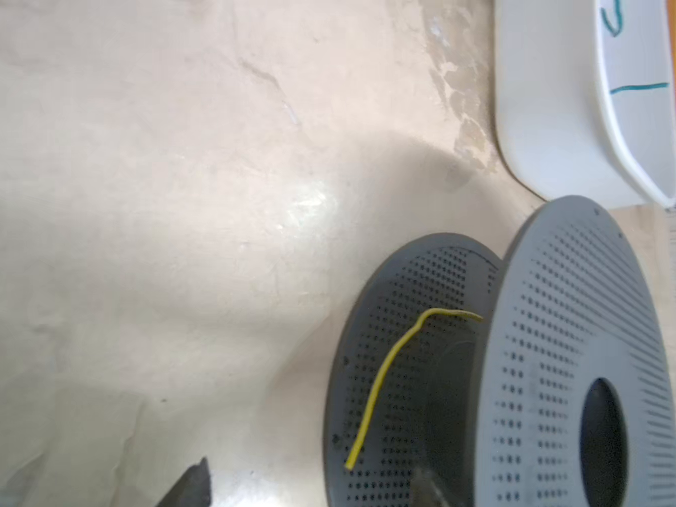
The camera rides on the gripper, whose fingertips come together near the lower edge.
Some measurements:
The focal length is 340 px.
distance gripper fingertips→the grey spool at pixel (578, 494)? In cm, please. -> 10.1 centimeters
